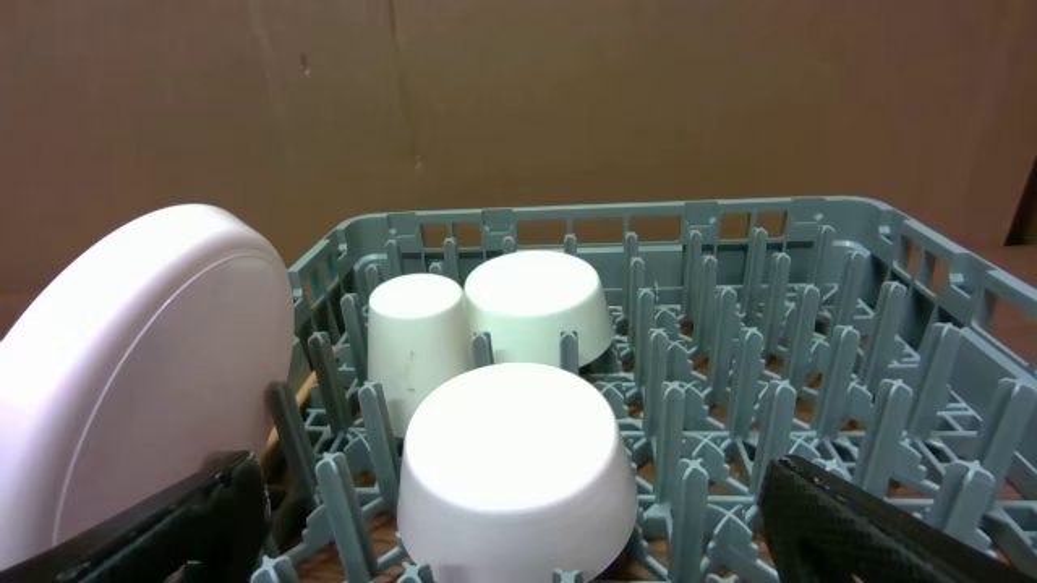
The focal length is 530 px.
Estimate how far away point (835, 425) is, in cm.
31.3
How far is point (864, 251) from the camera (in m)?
0.446
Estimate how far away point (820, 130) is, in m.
0.537
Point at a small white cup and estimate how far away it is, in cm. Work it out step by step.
Pixel: (418, 331)
Opposite edges: (368, 355), (472, 355)
Size in the image = 472 − 368 = 104 px
Physical size ≈ 6.2 cm
Depth = focal length × physical size ÷ size in the image = 530 × 6.2 ÷ 104 = 31.6 cm
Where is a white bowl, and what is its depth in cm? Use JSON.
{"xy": [516, 509], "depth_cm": 20.0}
